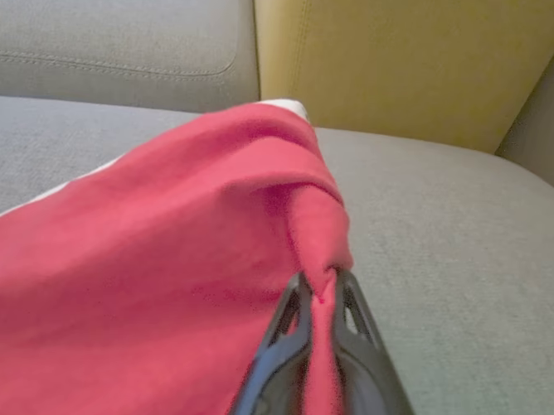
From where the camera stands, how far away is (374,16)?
410 mm

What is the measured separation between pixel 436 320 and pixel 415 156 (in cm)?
19.8

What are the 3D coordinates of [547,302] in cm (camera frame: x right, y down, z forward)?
(16.6, 5.8, 23.1)

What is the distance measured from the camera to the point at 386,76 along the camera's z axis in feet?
1.46

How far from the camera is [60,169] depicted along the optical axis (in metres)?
0.27

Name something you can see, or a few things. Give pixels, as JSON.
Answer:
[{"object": "red garment", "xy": [75, 288]}]

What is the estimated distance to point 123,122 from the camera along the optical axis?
1.078 ft

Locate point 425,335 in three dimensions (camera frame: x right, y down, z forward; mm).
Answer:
(76, 66, 200)

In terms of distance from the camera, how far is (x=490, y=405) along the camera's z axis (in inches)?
6.83

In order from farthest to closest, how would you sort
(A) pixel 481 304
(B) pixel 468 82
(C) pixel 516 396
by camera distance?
(B) pixel 468 82 > (A) pixel 481 304 > (C) pixel 516 396

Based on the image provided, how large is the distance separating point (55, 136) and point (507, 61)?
43.2 centimetres

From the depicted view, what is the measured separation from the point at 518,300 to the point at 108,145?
0.941ft

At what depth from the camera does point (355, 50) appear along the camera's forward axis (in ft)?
1.42

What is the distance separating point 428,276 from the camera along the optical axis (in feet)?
0.77

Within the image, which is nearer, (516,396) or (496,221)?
(516,396)

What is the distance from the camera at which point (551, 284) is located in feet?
0.81

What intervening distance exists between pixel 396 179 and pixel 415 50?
180mm

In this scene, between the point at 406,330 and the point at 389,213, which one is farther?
the point at 389,213
